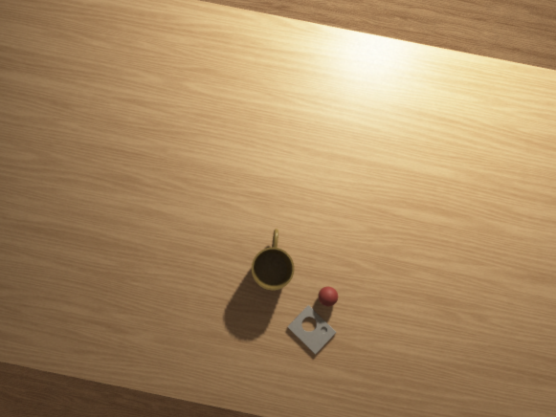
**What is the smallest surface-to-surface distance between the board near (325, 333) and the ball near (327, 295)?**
About 2.3 centimeters

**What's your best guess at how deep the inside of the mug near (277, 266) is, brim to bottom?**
About 6.7 centimeters

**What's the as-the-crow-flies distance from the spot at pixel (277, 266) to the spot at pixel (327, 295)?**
About 12.6 centimeters

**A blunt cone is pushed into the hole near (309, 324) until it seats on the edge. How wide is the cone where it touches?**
About 3.3 centimeters

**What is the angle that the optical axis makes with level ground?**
About 83 deg

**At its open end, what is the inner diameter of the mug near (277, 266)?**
About 8.1 centimeters

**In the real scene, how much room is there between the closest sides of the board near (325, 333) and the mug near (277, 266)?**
About 7.4 centimeters

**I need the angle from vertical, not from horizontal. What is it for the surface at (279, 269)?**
About 90 deg

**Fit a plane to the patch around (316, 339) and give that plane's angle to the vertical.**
About 90 deg

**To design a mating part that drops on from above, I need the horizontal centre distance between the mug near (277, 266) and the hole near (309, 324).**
About 14.6 centimeters

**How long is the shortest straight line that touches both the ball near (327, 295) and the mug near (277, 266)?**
About 7.2 centimeters

